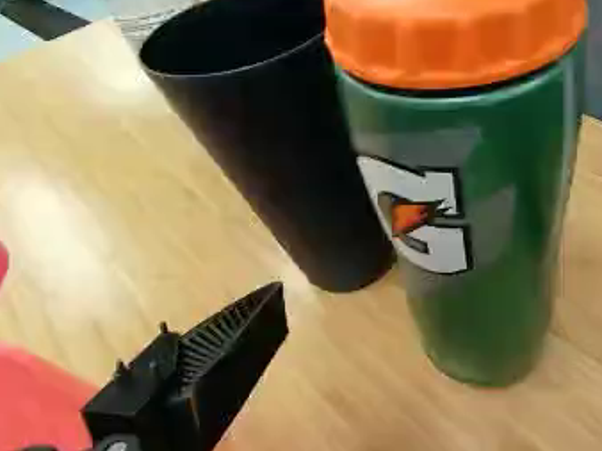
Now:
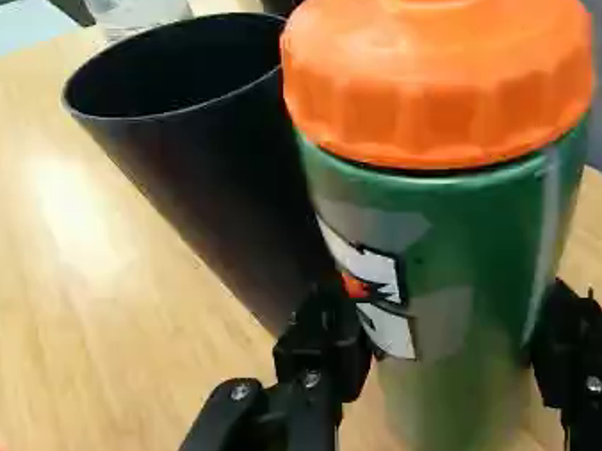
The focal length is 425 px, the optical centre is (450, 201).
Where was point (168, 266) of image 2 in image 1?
[207, 242]
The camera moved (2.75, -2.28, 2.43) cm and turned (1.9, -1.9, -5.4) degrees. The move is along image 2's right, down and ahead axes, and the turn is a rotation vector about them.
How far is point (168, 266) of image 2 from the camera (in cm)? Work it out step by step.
Same point in image 1: (207, 242)
Lens distortion: small
Corrected for the turn = (207, 242) rotated by (-1.9, 1.9, 5.4) degrees = (221, 233)
Disparity in x = 221 − 168 = 53 px
Pixels from centre = 221 − 450 = -229 px
Depth = (focal length × move right − pixels from centre × move ahead) ÷ disparity = (425 × 2.75 − (-229) × 2.43) ÷ 53 = (1168.75 − (-556.47)) ÷ 53 = 1725.22 ÷ 53 = 32.6 cm
